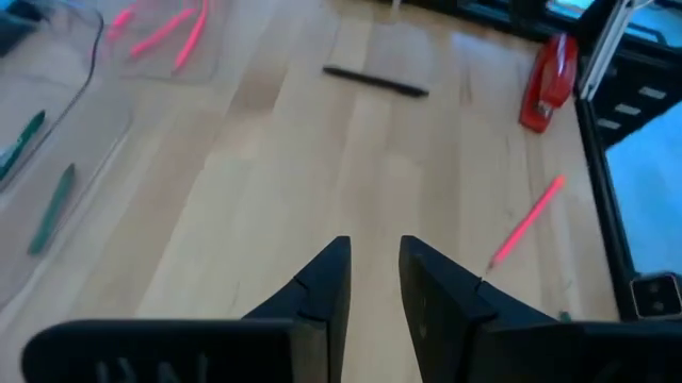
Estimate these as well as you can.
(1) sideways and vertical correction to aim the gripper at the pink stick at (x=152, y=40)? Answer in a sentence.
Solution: Go 24.6 centimeters to the left and 9.0 centimeters up.
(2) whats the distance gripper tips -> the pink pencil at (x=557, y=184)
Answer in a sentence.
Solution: The pink pencil at (x=557, y=184) is 41.9 centimeters away.
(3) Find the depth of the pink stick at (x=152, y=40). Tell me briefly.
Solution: About 42.0 centimeters from the camera.
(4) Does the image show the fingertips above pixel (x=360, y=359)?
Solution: Yes.
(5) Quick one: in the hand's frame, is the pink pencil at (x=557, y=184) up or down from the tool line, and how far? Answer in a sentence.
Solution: In the gripper's own frame, the vertical correction needed to align with the pink pencil at (x=557, y=184) is 8.1 centimeters down.
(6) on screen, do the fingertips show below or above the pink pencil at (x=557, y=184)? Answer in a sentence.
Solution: The fingertips appear below the pink pencil at (x=557, y=184) in the image.
